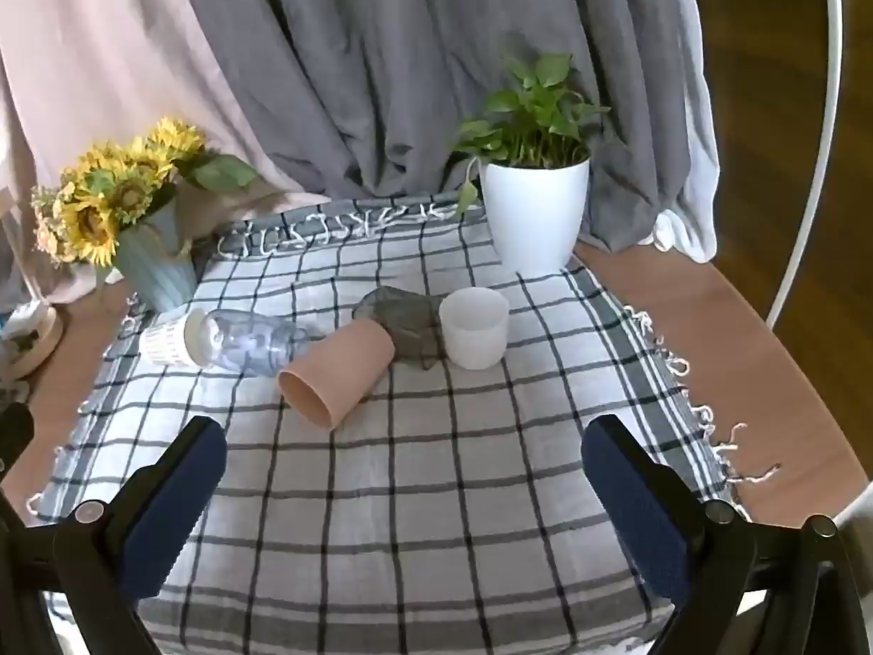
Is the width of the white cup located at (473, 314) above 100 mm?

No.

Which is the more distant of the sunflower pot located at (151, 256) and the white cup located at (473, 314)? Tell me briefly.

The sunflower pot.

